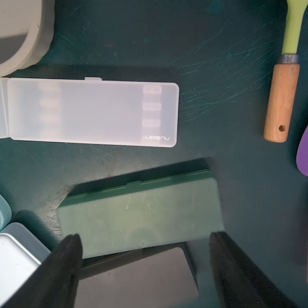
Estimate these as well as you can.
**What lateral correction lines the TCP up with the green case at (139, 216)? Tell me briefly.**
Roughly 0.006 m to the left.

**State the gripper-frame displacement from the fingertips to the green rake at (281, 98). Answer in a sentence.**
Shift 0.146 m to the right, 0.027 m up and 0.151 m forward.

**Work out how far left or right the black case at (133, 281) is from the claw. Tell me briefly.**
Probably 0.014 m to the left.

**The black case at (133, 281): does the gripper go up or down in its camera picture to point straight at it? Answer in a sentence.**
It's down.

